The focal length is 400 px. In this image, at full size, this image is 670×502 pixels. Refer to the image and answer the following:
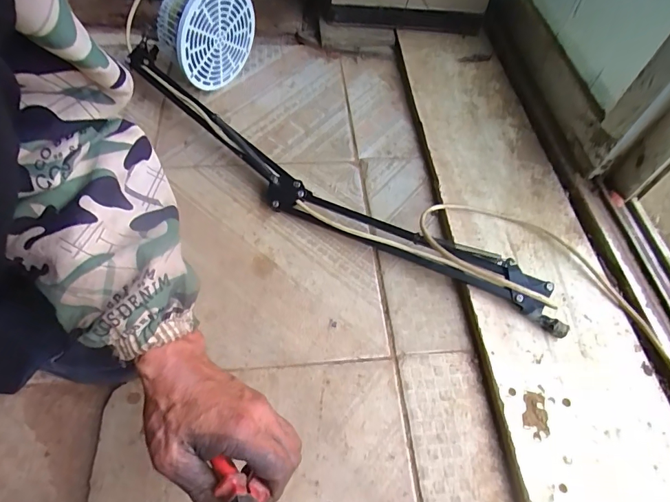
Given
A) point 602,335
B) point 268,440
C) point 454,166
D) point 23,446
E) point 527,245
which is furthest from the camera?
point 454,166

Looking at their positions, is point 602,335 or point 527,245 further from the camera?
point 527,245

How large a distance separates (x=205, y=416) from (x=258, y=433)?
40 millimetres

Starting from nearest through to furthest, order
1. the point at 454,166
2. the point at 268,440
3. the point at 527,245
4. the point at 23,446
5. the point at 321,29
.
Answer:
the point at 268,440
the point at 23,446
the point at 527,245
the point at 454,166
the point at 321,29

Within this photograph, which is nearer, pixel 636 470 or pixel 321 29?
pixel 636 470

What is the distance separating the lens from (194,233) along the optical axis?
20.33 inches

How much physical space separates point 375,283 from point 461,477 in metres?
0.217

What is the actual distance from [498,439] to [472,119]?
441 millimetres

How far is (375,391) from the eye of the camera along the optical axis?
428mm

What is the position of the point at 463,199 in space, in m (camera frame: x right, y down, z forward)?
(0.172, -0.069, 0.541)

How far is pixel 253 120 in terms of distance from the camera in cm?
60.6

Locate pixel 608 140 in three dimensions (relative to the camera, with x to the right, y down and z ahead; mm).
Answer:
(340, -137, 503)

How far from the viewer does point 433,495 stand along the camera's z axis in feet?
1.239

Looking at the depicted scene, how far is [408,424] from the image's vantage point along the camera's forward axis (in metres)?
0.411

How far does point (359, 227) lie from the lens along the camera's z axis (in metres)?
0.512

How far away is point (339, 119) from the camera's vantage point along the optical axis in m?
0.619

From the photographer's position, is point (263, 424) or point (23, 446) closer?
point (263, 424)

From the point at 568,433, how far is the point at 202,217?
0.481m

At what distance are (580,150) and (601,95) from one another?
7.1 cm

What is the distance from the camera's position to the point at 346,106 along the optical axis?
0.628m

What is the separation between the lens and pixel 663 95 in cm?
44.4

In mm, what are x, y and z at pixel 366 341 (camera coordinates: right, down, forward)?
(36, 102, 454)

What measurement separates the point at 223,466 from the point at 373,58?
608 millimetres
